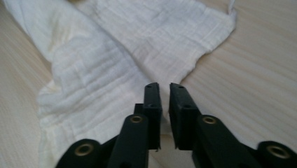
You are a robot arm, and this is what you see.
Question: whats closer to the camera point (129, 99) or the cloth at (122, 53)
Answer: Point (129, 99).

Question: whats closer to the camera point (117, 132) or point (171, 33)
Answer: Point (117, 132).

Question: whats closer to the camera point (286, 102) or point (17, 72)
Answer: Point (286, 102).

Question: whats closer to the camera point (108, 15) or point (161, 136)
Answer: Point (161, 136).

Question: What is the direct line distance between point (129, 99) and the cloth at (122, 53)?
Answer: Roughly 51 mm.

Question: Tell me the distance between point (161, 136) and point (171, 33).
Answer: Roughly 120 mm.

